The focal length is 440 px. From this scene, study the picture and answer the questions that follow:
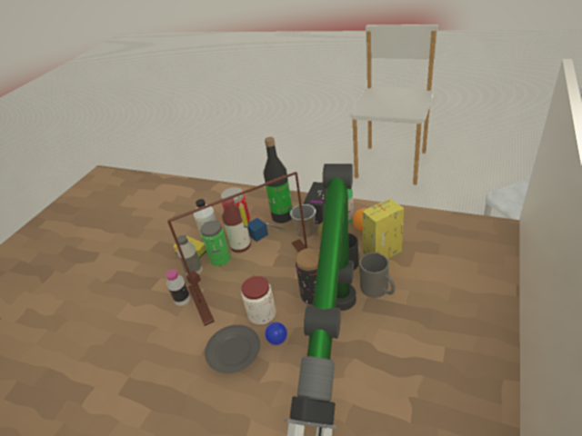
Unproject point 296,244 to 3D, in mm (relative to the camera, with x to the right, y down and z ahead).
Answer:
(16, 84, 1376)

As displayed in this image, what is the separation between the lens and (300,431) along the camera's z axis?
0.76 meters

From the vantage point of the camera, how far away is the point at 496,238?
1309 mm

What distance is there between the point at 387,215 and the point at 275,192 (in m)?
0.38

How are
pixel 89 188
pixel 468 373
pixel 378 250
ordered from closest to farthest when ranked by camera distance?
1. pixel 468 373
2. pixel 378 250
3. pixel 89 188

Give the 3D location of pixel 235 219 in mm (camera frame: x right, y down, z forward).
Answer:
(-164, 4, 1315)

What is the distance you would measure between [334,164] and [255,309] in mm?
419

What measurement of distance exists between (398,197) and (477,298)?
1.60 metres

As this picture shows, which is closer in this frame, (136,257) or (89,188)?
(136,257)

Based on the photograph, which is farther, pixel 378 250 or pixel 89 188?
pixel 89 188

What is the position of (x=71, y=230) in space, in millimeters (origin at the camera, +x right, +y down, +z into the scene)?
(-798, 45, 1599)

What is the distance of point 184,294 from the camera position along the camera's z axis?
1238mm

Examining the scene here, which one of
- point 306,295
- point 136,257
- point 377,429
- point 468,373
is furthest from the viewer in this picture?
point 136,257

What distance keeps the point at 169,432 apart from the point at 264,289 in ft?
1.25

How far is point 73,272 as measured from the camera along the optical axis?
142.2cm

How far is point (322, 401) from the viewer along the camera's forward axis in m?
0.79

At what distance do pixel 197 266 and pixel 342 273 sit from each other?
0.47m

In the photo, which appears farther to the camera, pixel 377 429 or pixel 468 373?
pixel 468 373

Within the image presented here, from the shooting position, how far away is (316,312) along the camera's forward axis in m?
0.84

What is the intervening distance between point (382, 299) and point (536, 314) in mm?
381

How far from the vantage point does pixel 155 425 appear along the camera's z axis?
990 millimetres

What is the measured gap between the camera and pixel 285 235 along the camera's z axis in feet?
4.70

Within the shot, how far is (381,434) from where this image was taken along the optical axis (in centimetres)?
91.5
